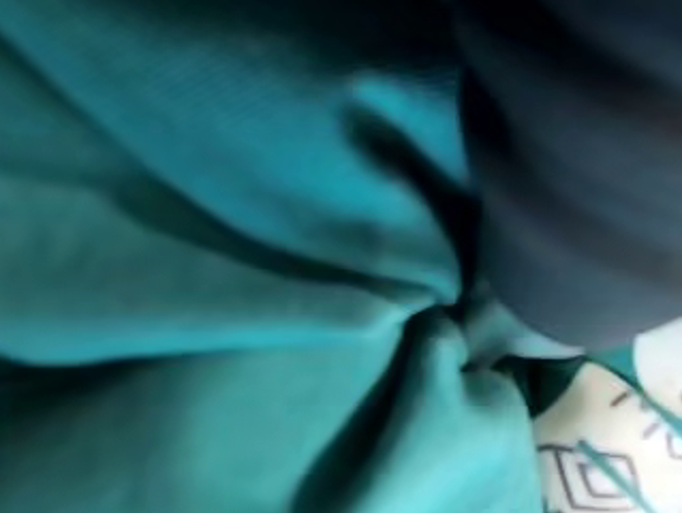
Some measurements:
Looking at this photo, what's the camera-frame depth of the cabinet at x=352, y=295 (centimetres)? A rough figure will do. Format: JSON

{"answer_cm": null}

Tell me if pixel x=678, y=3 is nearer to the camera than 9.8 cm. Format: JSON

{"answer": true}

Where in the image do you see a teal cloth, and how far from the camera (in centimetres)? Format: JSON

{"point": [165, 428], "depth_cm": 9}

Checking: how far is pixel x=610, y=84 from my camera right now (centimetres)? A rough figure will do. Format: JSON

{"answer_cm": 8}

